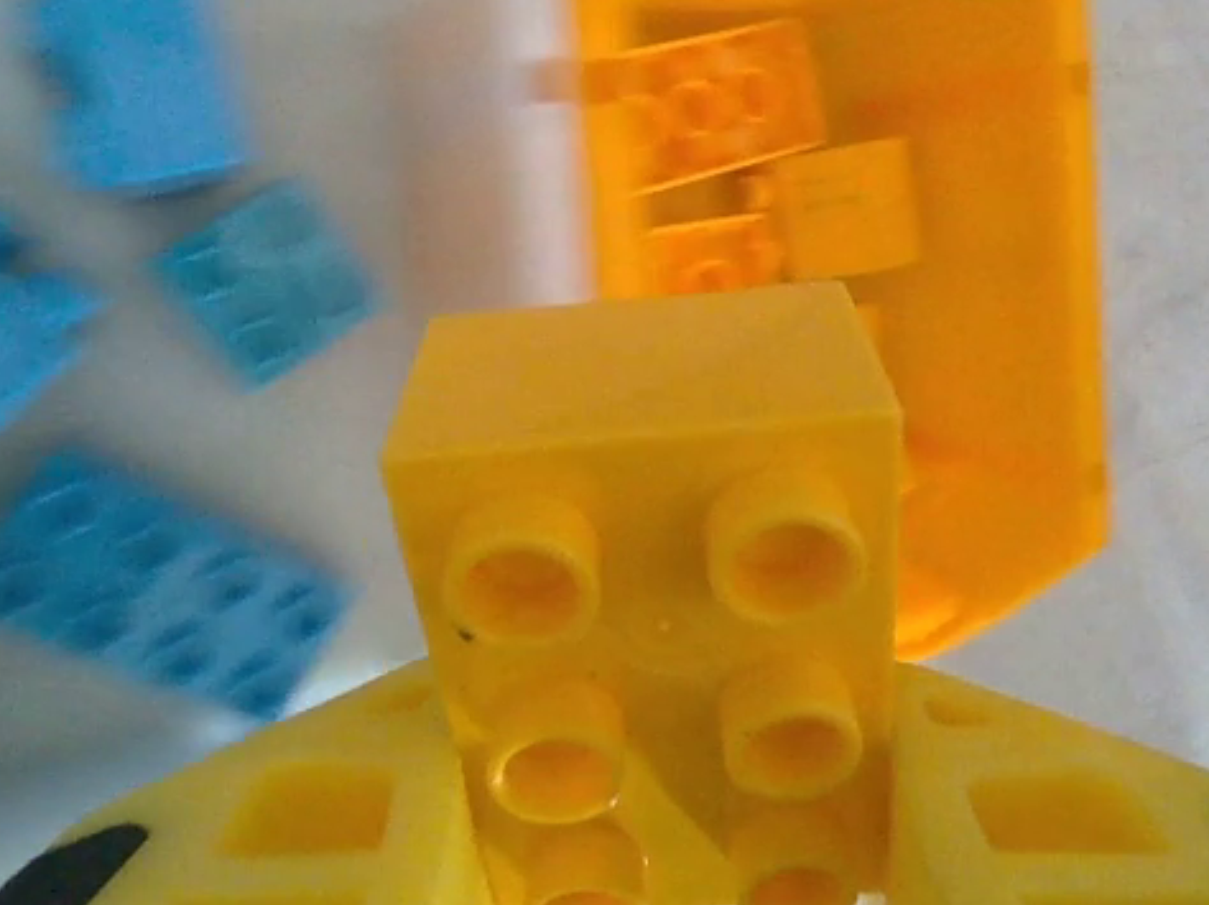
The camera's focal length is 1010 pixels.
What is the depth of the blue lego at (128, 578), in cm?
18.5
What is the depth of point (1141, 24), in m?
0.331
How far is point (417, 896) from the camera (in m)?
0.057
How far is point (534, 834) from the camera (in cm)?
6.1
